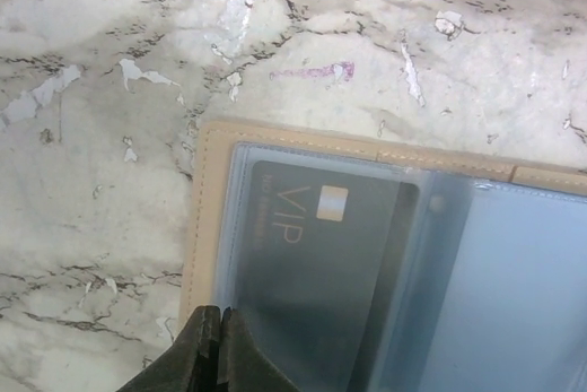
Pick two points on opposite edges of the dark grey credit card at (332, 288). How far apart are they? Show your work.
Actual size ≈ 5.5 cm
Edge pixels: (238, 272), (390, 298)
Size in pixels = √((390 − 238)² + (298 − 272)²) = 154 px
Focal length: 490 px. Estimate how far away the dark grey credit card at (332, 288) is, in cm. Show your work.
Depth = focal length × actual size / size in pixels = 490 × 5.5 / 154 = 17.5 cm
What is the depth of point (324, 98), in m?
0.16
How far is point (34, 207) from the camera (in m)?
0.18
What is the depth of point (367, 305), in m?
0.17
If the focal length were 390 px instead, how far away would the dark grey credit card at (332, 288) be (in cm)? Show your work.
Depth = focal length × actual size / size in pixels = 390 × 5.5 / 154 = 13.9 cm
